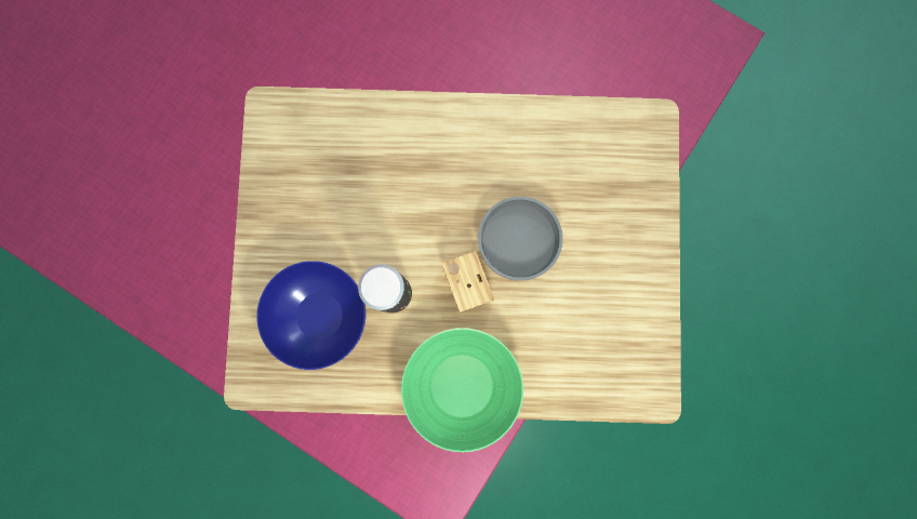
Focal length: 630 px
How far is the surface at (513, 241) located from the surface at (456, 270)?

97mm.

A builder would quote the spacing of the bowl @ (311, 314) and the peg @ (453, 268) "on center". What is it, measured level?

192mm.

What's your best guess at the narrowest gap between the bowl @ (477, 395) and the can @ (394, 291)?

52mm.

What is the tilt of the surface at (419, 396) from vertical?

40 deg.

